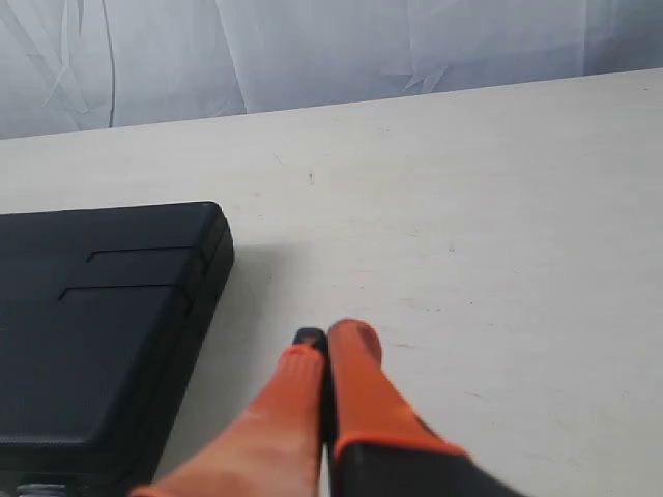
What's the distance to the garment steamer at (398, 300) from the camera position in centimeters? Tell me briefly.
I don't see a garment steamer.

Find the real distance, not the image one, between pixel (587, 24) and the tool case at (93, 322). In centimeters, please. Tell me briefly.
The tool case at (93, 322) lies at a distance from pixel (587, 24) of about 62.8 cm.

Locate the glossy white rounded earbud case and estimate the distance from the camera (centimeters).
I don't see any glossy white rounded earbud case in this image.

